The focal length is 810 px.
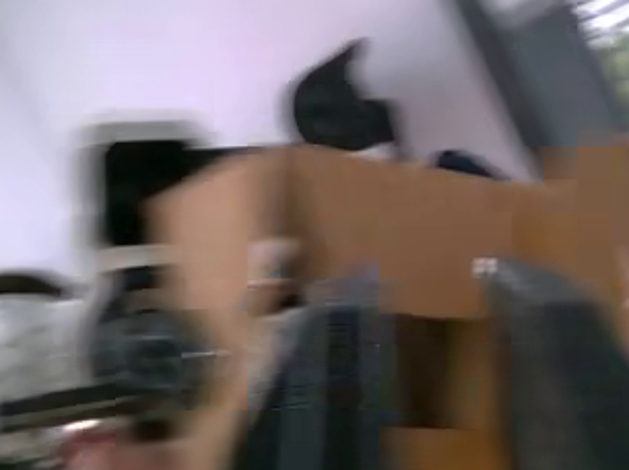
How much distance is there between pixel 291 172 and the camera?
5.77 inches

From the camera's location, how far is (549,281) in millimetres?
87

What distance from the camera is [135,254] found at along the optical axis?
0.271 metres

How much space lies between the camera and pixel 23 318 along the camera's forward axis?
1.094 feet

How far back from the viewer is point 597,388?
6.9cm

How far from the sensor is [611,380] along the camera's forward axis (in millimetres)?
70

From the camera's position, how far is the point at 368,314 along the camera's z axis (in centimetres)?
8.3

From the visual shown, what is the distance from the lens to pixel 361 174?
0.499 feet
